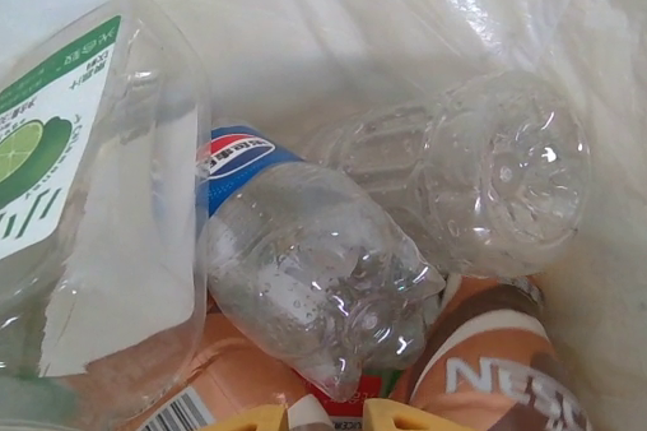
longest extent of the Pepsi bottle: 3.0 inches
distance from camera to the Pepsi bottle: 4.6 inches
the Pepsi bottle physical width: 1.8 inches
